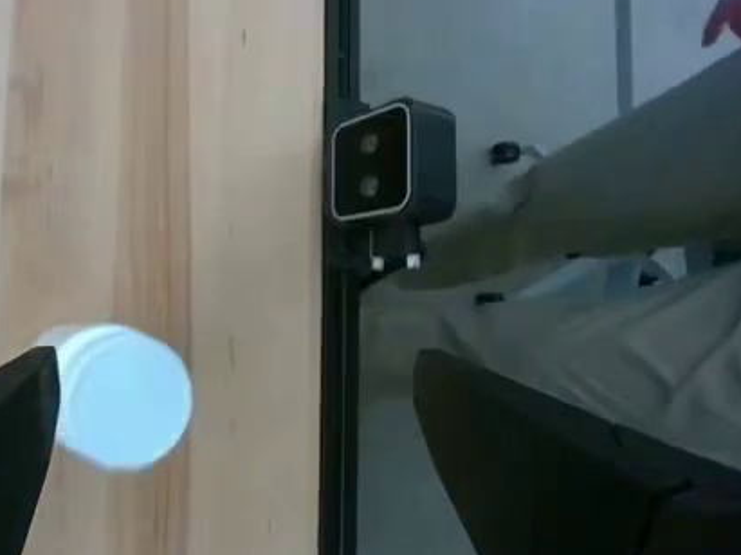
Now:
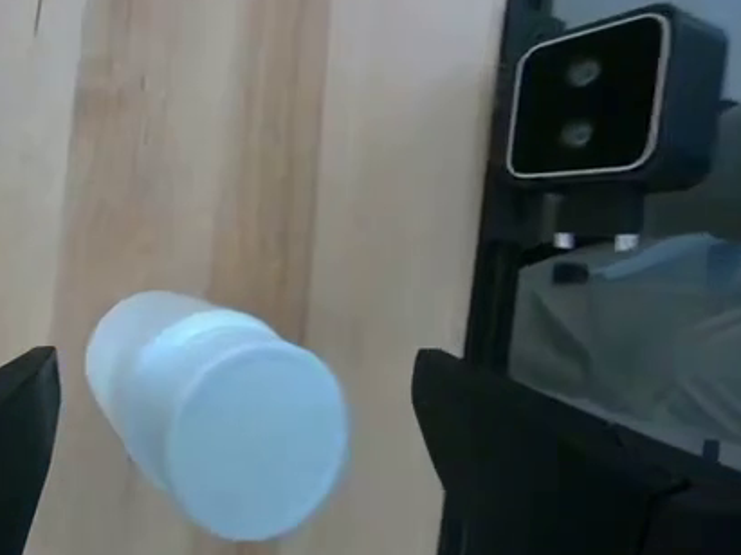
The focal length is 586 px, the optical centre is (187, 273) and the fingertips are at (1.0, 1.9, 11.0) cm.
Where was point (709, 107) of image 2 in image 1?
[446, 165]
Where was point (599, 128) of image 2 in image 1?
[381, 182]
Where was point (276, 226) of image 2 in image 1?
[161, 267]
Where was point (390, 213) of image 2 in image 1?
[250, 252]
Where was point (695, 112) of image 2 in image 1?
[436, 169]
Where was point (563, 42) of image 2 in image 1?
[355, 123]
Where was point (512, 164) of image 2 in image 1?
[335, 210]
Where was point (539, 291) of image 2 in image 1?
[376, 306]
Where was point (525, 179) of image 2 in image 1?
[343, 220]
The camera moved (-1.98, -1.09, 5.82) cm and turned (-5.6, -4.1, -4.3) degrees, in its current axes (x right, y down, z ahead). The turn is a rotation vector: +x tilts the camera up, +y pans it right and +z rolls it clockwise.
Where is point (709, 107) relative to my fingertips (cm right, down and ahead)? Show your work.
In image 1: (446, 165)
Lens distortion: small
With the camera's turn undone = (446, 165) rotated by (5.6, 4.1, 4.3) degrees = (514, 122)
Parallax in x = 514 − 709 = -195 px
Pixels from centre = 514 − 187 = 327 px
Depth = (focal length × move right − pixels from centre × move ahead) ÷ parallax = (586 × (-1.98) − 327 × 5.82) ÷ (-195) = (-1160.28 − 1903.14) ÷ (-195) = -3063.42 ÷ (-195) = 15.7 cm
Right of the camera ≈ 14.2 cm
Down from the camera ≈ -4.5 cm
From the fingertips = (right, down, depth) − fingertips = (14.2, -4.5, 15.7) − (1.0, 1.9, 11.0) = (13.2, -6.4, 4.7) cm
Between the fingers? no
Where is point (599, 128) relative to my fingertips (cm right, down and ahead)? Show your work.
In image 1: (381, 182)
Lens distortion: small
With the camera's turn undone = (381, 182) rotated by (5.6, 4.1, 4.3) degrees = (442, 136)
Parallax in x = 442 − 599 = -157 px
Pixels from centre = 442 − 187 = 255 px
Depth = (focal length × move right − pixels from centre × move ahead) ÷ parallax = (586 × (-1.98) − 255 × 5.82) ÷ (-157) = (-1160.28 − 1484.1) ÷ (-157) = -2644.38 ÷ (-157) = 16.8 cm
Right of the camera ≈ 12.0 cm
Down from the camera ≈ -4.2 cm
From the fingertips = (right, down, depth) − fingertips = (12.0, -4.2, 16.8) − (1.0, 1.9, 11.0) = (11.0, -6.1, 5.8) cm
Between the fingers? no
